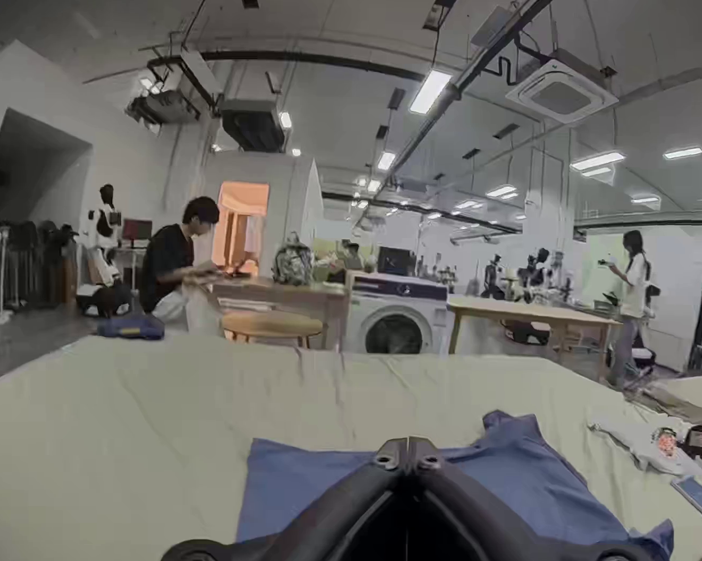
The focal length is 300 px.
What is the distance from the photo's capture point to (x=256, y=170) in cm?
639.1

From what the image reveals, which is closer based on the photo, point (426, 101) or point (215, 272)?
point (215, 272)

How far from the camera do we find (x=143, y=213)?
5056 millimetres

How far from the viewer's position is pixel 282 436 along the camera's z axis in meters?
0.547

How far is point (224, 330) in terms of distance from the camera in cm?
182.8

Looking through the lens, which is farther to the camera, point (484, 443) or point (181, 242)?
point (181, 242)

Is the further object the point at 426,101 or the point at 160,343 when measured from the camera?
the point at 426,101

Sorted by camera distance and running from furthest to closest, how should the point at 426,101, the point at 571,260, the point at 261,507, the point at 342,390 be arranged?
the point at 571,260
the point at 426,101
the point at 342,390
the point at 261,507

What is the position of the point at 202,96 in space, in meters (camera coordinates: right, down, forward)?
(-2.833, -3.368, 4.602)

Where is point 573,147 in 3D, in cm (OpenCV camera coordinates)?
(546.3, -361.4, 587.0)

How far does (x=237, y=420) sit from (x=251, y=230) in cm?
660.3

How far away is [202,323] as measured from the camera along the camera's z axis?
165.0cm

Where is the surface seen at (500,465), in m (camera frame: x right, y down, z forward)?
(0.285, 0.367, 0.473)

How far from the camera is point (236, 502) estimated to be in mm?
353

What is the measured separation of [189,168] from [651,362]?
28.225 ft

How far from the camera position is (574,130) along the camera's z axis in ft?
18.925

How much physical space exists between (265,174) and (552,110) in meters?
5.616

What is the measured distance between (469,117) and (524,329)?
597.8cm

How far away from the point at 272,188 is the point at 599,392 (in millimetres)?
6688

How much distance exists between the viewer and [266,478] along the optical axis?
41.5 centimetres

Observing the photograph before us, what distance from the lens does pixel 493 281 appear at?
668.8 centimetres

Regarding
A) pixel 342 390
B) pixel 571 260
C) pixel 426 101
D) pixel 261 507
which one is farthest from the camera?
pixel 571 260

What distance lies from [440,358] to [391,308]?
1.904ft
